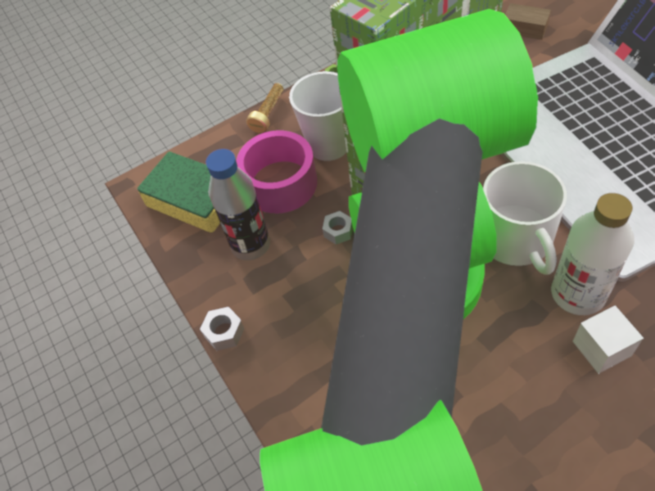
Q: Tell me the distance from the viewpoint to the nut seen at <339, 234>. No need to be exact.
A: 0.76 meters
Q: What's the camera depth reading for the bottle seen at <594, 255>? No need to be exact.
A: 0.60 meters
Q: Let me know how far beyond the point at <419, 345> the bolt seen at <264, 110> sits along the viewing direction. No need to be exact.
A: 0.49 meters
